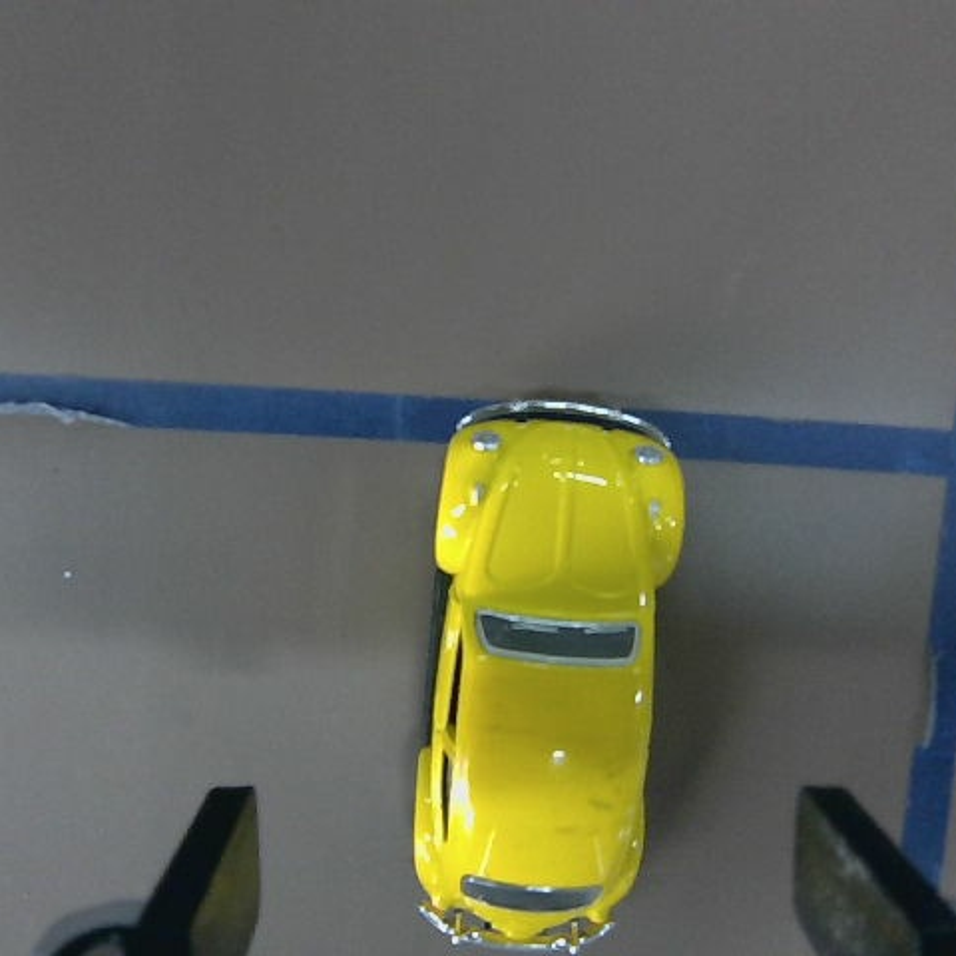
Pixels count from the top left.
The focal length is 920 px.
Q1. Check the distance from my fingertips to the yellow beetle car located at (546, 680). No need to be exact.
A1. 1 inch from the fingertips.

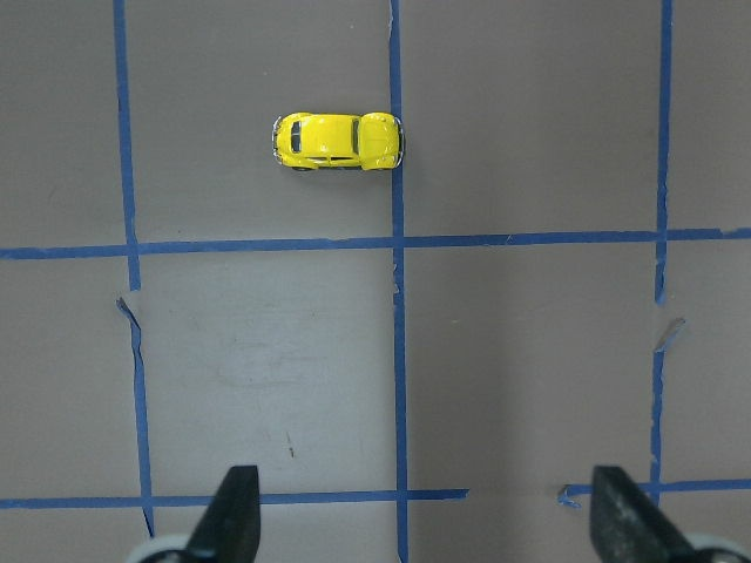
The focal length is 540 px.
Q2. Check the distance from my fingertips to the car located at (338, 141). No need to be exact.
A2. 13 inches from the fingertips.

